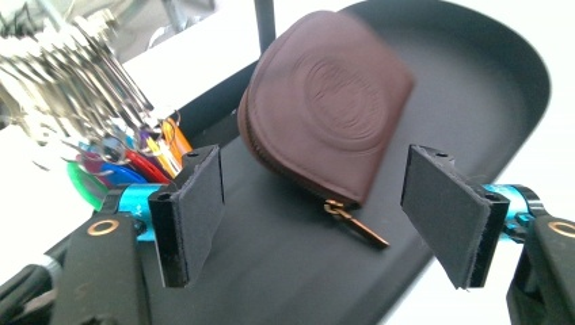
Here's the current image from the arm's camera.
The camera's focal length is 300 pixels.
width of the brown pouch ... 0.08m
